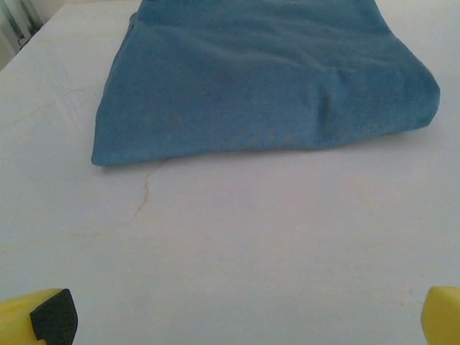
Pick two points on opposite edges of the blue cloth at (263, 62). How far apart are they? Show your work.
True size ≈ 21.2 cm
Edges: (109, 75), (409, 51)
Apparent size = √((409 - 109)² + (75 - 51)²) = 301 px
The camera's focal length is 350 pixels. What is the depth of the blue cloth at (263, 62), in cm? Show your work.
Distance from the camera = focal length × true size / apparent size = 350 × 21.2 / 301 = 24.7 cm
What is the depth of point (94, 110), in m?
0.277
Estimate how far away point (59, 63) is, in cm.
33.1
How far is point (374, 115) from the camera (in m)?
0.211
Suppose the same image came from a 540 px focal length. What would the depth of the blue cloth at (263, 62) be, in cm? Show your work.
Distance from the camera = focal length × true size / apparent size = 540 × 21.2 / 301 = 38.0 cm
